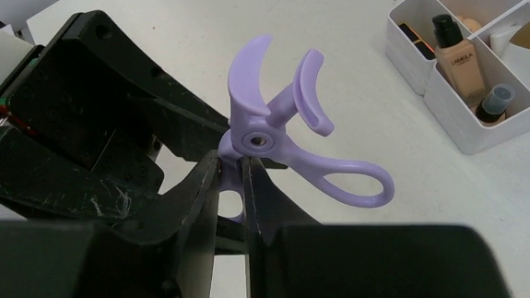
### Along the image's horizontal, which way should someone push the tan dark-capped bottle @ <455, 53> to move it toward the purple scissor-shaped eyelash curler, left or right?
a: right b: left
b

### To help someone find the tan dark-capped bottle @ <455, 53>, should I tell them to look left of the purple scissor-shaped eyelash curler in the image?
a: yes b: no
b

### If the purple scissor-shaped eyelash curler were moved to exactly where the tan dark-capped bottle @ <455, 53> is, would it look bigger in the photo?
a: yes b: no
b

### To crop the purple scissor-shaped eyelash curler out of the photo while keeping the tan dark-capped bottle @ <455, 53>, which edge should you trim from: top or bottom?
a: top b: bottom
b

